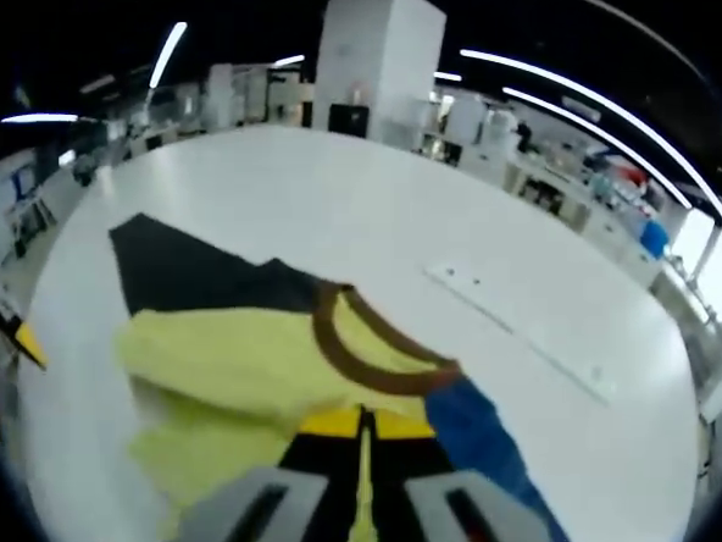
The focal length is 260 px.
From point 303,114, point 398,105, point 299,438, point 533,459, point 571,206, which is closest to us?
point 299,438

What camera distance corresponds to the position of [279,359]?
0.181m

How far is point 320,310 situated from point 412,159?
30.51 inches

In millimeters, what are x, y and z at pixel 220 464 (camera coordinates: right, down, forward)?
(-89, 119, 107)

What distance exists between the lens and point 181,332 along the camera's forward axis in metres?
0.179

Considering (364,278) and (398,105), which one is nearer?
(364,278)

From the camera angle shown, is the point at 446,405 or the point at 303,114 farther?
the point at 303,114

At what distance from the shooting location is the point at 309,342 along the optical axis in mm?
197

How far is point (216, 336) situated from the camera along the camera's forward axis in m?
0.186

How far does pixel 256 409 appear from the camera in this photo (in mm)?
144

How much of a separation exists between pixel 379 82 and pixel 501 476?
2.765 m

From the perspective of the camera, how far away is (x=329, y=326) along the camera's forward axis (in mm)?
212

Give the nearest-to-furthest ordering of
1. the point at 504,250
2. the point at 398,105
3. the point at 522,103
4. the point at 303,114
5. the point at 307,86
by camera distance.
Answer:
the point at 504,250 < the point at 398,105 < the point at 307,86 < the point at 303,114 < the point at 522,103

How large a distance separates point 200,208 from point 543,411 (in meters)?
0.553

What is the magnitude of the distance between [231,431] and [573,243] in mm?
771

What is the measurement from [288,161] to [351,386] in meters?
0.628

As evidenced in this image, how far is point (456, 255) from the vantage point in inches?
13.42

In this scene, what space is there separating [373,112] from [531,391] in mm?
2660

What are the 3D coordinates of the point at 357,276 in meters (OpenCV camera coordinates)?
(-0.003, 0.006, 0.278)

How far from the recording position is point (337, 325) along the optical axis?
0.213 meters

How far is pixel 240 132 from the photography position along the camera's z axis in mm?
1162

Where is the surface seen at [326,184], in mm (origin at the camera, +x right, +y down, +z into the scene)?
(-70, -176, 499)

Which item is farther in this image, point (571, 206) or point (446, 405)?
point (571, 206)
